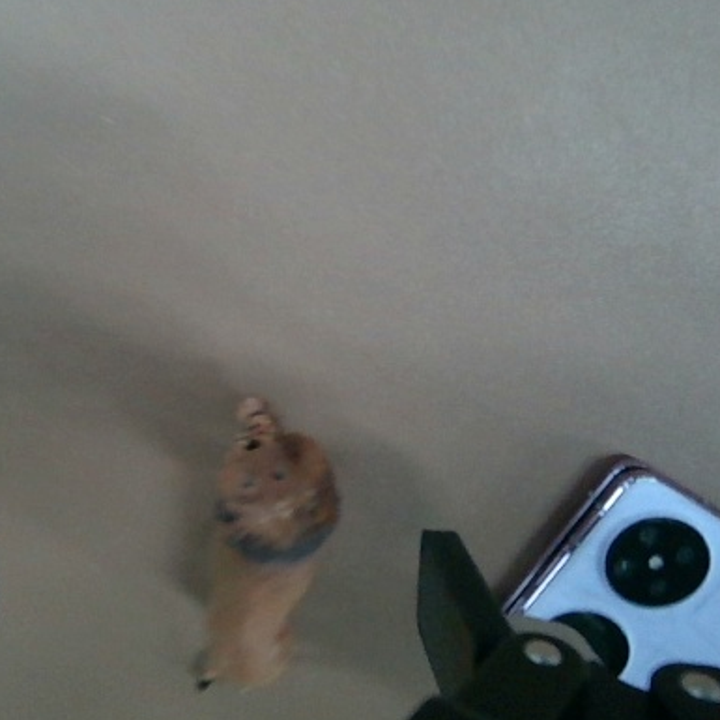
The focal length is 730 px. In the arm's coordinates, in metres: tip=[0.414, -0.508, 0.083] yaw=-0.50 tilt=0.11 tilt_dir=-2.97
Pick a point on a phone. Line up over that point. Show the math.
Phone: at (664, 582)
Where the gripper would land: (227, 504)
Gap right in the picture ≈ 0.135 m
Gap up in the picture ≈ -0.038 m
Picture right, in the arm's axes = (cos(yaw), sin(yaw)) = (cos(-0.50), sin(-0.50)) = (0.878, -0.479)
Picture up, in the arm's axes = (-sin(yaw), cos(yaw)) = (0.479, 0.878)
Move = gap right × picture right + gap up × picture up = 0.135 × (0.878, -0.479) + (-0.038) × (0.479, 0.878) = (0.100, -0.098) m
Goal = tip + move = (0.414, -0.508) + (0.100, -0.098) = (0.514, -0.606) m
Distance to move = √(0.100² + (-0.098)²) = 0.140 m
Lined up before the move (within 0.02 m)? 0.140 ≥ 0.02, so no
